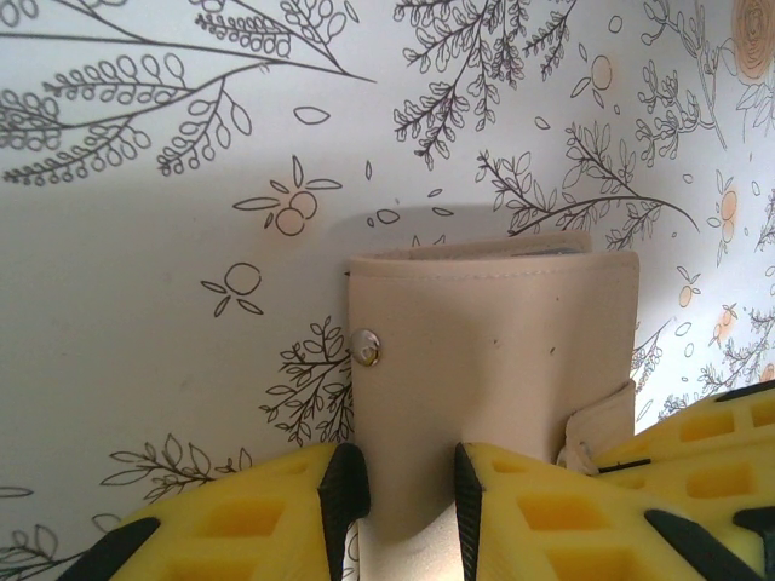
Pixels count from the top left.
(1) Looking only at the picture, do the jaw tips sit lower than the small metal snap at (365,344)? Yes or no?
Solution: Yes
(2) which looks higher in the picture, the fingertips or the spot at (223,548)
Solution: The fingertips
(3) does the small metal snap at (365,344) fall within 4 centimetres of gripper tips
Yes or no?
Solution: Yes
